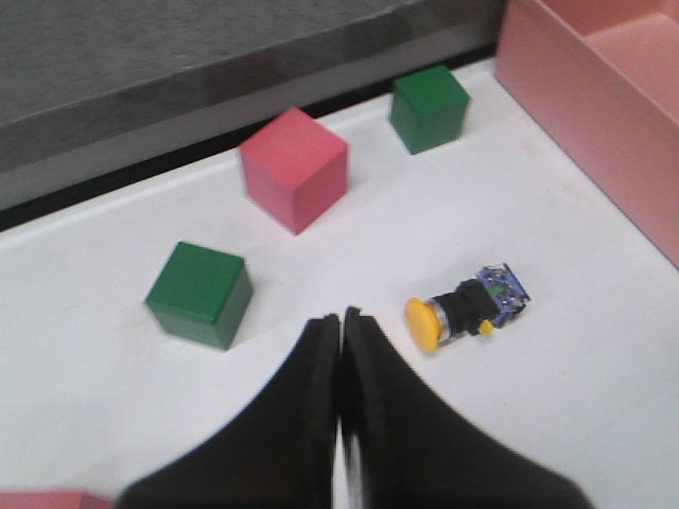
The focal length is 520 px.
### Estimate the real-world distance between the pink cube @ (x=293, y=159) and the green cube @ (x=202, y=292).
11.1 cm

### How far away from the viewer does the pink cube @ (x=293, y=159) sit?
36.7 cm

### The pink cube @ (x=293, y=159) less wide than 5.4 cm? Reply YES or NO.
NO

